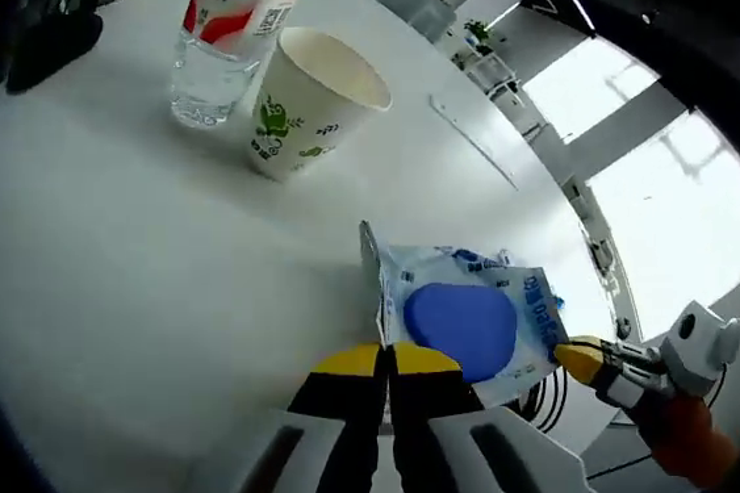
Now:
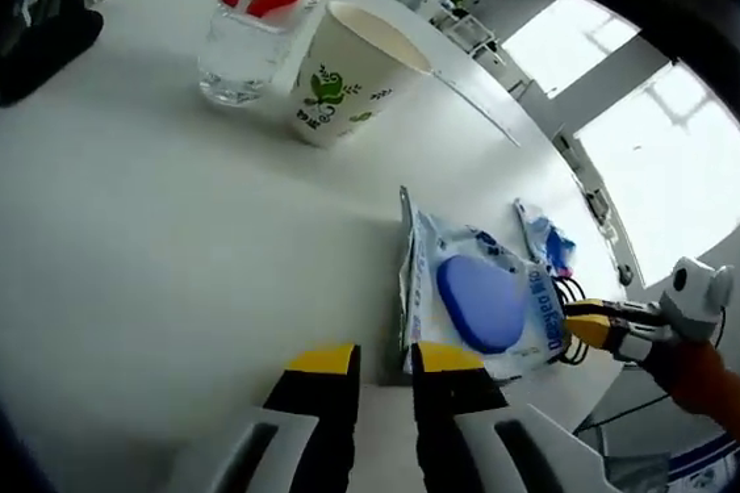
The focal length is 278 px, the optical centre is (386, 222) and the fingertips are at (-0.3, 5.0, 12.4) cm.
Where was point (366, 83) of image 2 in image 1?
[308, 117]
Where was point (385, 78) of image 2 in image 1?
[329, 113]
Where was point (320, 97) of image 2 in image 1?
[268, 129]
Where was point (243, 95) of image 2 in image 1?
[211, 118]
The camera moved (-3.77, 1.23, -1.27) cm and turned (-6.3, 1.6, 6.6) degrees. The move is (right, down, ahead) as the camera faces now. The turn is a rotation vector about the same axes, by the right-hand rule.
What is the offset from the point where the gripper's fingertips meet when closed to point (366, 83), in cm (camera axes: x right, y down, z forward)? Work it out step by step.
In image 1: (308, 117)
Lens distortion: small
With the camera's turn undone = (308, 117) rotated by (6.3, -1.6, -6.6) degrees = (281, 90)
Parallax in x = 281 − 366 = -85 px
Pixels from centre = 281 − 386 = -105 px
Depth = (focal length × move right − pixels from centre × move ahead) ÷ parallax = (278 × (-3.77) − (-105) × (-1.27)) ÷ (-85) = (-1048.06 − 133.35) ÷ (-85) = -1181.41 ÷ (-85) = 13.9 cm
Right of the camera ≈ -1.1 cm
Down from the camera ≈ -7.7 cm
Offset = (right, down, depth) − fingertips = (-1.1, -7.7, 13.9) − (-0.3, 5.0, 12.4) = (-0.8, -12.7, 1.5) cm
Is that point where the fingertips would close? no
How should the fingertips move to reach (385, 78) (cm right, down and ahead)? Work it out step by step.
In image 1: (329, 113)
Lens distortion: small
With the camera's turn undone = (329, 113) rotated by (6.3, -1.6, -6.6) degrees = (303, 83)
Parallax in x = 303 − 385 = -82 px
Pixels from centre = 303 − 386 = -83 px
Depth = (focal length × move right − pixels from centre × move ahead) ÷ parallax = (278 × (-3.77) − (-83) × (-1.27)) ÷ (-82) = (-1048.06 − 105.41) ÷ (-82) = -1153.47 ÷ (-82) = 14.1 cm
Right of the camera ≈ -0.1 cm
Down from the camera ≈ -8.1 cm
Offset = (right, down, depth) − fingertips = (-0.1, -8.1, 14.1) − (-0.3, 5.0, 12.4) = (0.2, -13.1, 1.7) cm
Is that point where the fingertips would close? no
